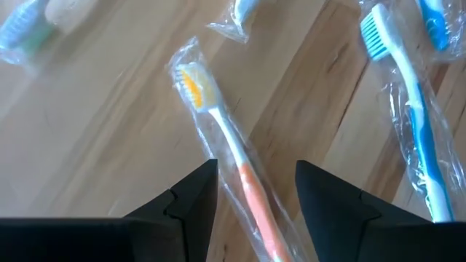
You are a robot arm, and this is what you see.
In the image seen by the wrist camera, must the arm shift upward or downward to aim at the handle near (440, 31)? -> Camera frame says up.
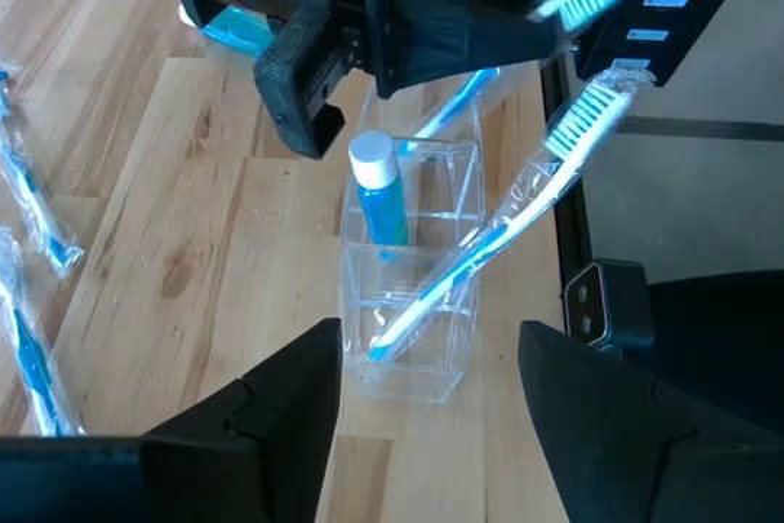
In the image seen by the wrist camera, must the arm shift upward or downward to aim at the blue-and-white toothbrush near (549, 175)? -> Camera frame says up.
